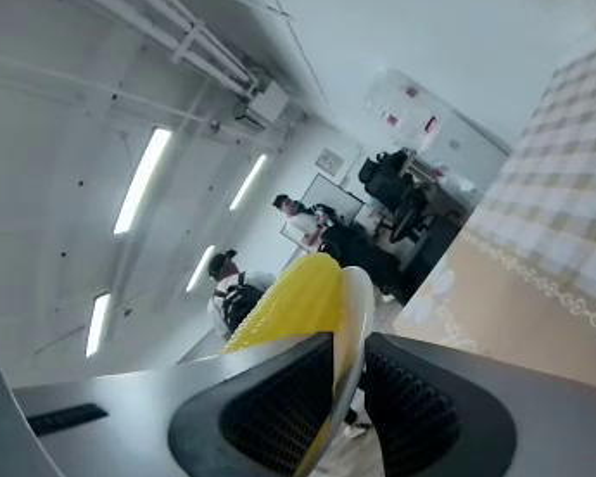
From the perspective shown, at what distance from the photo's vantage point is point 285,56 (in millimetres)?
2476

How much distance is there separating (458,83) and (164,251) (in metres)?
5.196

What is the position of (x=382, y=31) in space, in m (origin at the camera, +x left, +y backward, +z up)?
(-0.378, -0.981, 1.014)

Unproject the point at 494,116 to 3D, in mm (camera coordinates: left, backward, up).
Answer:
(-988, -977, 610)

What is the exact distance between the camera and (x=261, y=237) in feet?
17.787

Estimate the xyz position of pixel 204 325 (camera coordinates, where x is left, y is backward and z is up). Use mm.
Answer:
(2011, -5532, -1866)

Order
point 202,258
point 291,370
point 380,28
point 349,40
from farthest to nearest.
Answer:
point 202,258
point 349,40
point 380,28
point 291,370

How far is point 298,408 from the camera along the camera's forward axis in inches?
3.50

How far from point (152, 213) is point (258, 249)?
86.37 inches

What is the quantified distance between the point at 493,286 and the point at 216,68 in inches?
113.90

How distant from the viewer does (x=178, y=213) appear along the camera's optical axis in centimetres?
456.8

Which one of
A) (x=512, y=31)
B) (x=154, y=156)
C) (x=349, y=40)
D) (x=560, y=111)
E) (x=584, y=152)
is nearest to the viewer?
(x=584, y=152)

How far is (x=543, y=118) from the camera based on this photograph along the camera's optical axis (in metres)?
0.387

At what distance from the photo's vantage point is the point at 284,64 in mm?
2878

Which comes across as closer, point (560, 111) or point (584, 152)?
point (584, 152)

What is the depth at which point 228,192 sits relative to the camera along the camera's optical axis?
5.378 metres

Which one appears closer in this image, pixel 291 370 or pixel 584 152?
pixel 291 370

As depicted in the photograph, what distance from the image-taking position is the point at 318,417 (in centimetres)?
10.2

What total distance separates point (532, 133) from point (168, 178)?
14.073 feet

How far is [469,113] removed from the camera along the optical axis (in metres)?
1.140

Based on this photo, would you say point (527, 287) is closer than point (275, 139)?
Yes

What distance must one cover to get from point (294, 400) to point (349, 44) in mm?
1819

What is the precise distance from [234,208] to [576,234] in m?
5.667
